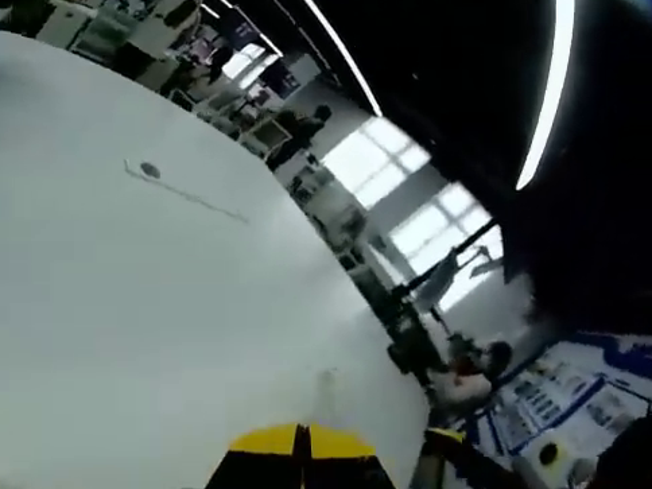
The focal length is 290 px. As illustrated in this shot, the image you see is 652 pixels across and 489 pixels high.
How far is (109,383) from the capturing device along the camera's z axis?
5.27 inches

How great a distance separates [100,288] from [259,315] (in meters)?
0.211

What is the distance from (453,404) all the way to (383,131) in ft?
16.061

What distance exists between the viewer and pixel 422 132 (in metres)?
4.652

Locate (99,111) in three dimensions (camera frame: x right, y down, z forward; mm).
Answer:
(-394, -266, 352)

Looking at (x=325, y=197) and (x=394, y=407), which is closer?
(x=394, y=407)

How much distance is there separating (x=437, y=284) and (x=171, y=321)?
3.161 feet

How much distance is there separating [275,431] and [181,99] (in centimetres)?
266.0

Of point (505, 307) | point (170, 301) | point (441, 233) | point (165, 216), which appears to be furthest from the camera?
point (441, 233)

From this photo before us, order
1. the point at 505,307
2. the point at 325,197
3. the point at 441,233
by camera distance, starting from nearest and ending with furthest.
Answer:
the point at 505,307
the point at 441,233
the point at 325,197

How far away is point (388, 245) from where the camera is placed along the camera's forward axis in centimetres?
466.9

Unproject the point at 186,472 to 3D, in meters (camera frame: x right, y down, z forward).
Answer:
(-0.093, 0.150, 0.129)

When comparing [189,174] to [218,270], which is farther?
[189,174]

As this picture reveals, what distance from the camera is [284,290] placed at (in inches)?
18.70

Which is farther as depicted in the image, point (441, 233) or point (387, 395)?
point (441, 233)

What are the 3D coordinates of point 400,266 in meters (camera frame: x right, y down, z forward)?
(1.219, 0.329, 4.539)

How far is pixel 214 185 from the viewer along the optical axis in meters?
0.549

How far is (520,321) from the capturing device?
3.595 m

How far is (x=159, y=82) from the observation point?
7.107ft

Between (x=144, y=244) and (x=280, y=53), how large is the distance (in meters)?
6.576

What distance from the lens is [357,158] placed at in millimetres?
5188

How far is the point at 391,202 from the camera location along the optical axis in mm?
4821

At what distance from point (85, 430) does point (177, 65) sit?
3.136 m
